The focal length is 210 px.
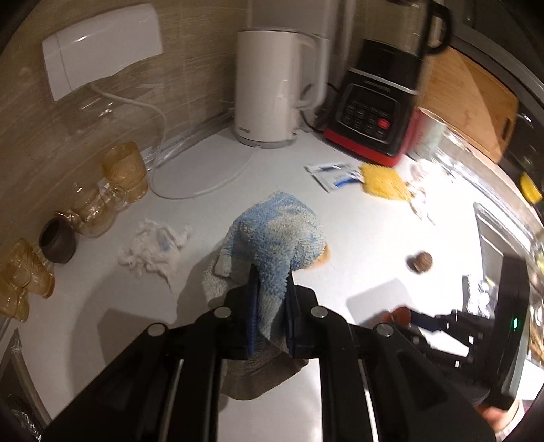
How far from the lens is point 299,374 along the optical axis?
17.5cm

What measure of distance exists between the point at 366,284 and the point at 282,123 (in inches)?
12.96

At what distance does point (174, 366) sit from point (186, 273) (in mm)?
198

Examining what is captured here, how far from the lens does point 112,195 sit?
28.2 cm

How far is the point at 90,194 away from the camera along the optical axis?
0.240 metres

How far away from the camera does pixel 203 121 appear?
17.61 inches

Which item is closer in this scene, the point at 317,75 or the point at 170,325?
the point at 170,325

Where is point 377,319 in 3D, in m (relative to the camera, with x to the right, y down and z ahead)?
(0.129, 0.119, 0.215)

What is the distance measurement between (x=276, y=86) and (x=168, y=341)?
0.401 metres

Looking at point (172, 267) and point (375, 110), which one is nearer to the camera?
point (172, 267)

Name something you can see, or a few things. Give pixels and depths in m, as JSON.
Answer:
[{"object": "blue cloth", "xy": [276, 236], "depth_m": 0.117}, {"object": "white kettle", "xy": [270, 88], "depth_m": 0.337}]

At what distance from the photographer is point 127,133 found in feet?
0.970

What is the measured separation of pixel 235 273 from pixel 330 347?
85 mm

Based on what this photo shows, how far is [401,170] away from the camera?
423 mm

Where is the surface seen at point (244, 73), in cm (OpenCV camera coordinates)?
(-5.1, -27.8, 32.7)

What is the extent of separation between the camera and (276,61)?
0.970 ft

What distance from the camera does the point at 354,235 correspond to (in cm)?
29.6

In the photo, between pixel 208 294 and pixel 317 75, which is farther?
pixel 317 75
